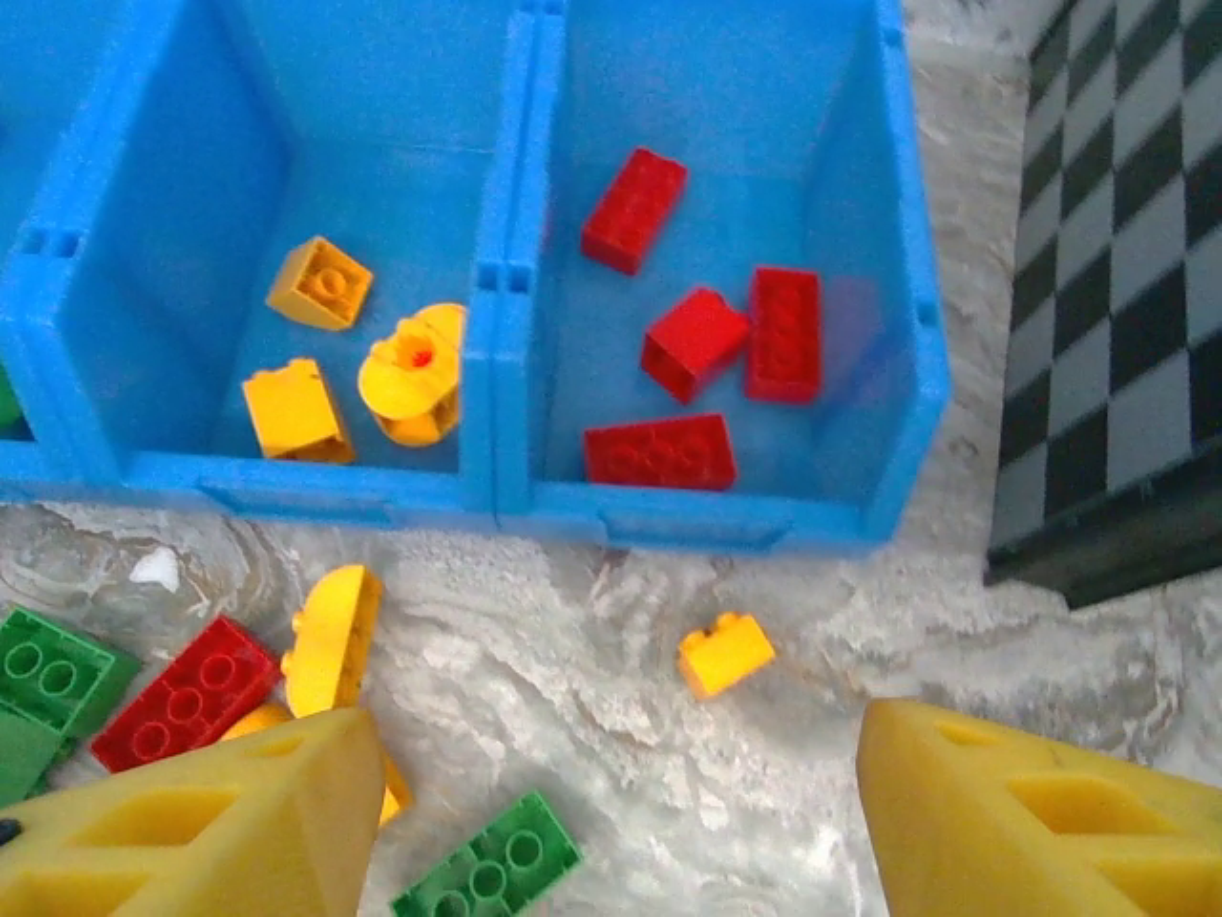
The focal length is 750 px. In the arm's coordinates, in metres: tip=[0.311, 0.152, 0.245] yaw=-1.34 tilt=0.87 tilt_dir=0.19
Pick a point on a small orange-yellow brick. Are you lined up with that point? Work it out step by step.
Small orange-yellow brick: at (718, 658)
Where the gripper would land if lowered straight down: (596, 781)
Gap right in the image ≈ 0.047 m
Gap up in the image ≈ 0.042 m
Image right, in the arm's axes = (cos(yaw), sin(yaw)) = (cos(-1.34), sin(-1.34)) = (0.229, -0.973)
Image up, in the arm's axes = (-sin(yaw), cos(yaw)) = (0.973, 0.229)
Move = gap right × image right + gap up × image up = 0.047 × (0.229, -0.973) + 0.042 × (0.973, 0.229) = (0.052, -0.036) m
Goal = tip + move = (0.311, 0.152) + (0.052, -0.036) = (0.363, 0.116) m
Distance to move = √(0.052² + (-0.036)²) = 0.063 m
Lined up (within 0.02 m)? 0.063 ≥ 0.02, so no
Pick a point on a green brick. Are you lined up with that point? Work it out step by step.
Green brick: at (62, 679)
Where the gripper would land if lowered straight down: (596, 781)
Gap right in the image ≈ -0.210 m
Gap up in the image ≈ 0.039 m
Image right, in the arm's axes = (cos(yaw), sin(yaw)) = (cos(-1.34), sin(-1.34)) = (0.229, -0.973)
Image up, in the arm's axes = (-sin(yaw), cos(yaw)) = (0.973, 0.229)
Move = gap right × image right + gap up × image up = -0.210 × (0.229, -0.973) + 0.039 × (0.973, 0.229) = (-0.010, 0.213) m
Goal = tip + move = (0.311, 0.152) + (-0.010, 0.213) = (0.301, 0.365) m
Distance to move = √((-0.010)² + 0.213²) = 0.213 m
Lined up (within 0.02 m)? 0.213 ≥ 0.02, so no
